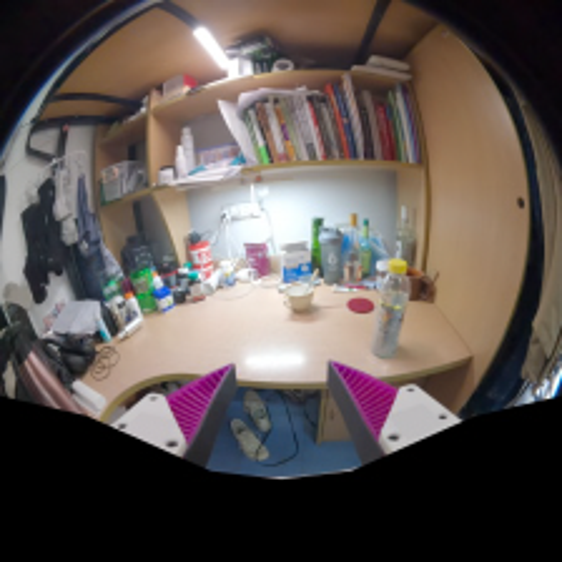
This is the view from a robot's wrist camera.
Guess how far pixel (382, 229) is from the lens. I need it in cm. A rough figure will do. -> Seen from the camera, pixel (382, 229) lies at a depth of 105 centimetres.
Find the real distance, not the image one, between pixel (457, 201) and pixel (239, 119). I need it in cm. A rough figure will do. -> distance from pixel (457, 201) to pixel (239, 119) is roughly 76 centimetres
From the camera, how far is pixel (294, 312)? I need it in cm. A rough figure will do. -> The distance from the camera to pixel (294, 312) is 72 centimetres.
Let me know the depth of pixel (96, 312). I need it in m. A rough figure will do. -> The camera sees pixel (96, 312) at a depth of 0.54 metres.
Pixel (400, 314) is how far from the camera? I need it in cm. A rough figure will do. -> The z-distance from the camera to pixel (400, 314) is 42 centimetres.
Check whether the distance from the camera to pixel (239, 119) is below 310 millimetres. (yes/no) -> no
